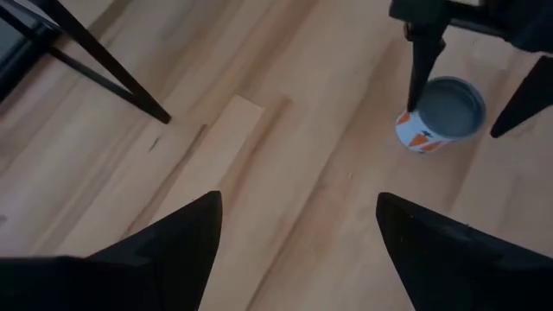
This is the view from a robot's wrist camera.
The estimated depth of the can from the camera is 10.5 inches.
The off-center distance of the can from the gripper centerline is 6.0 inches to the right.
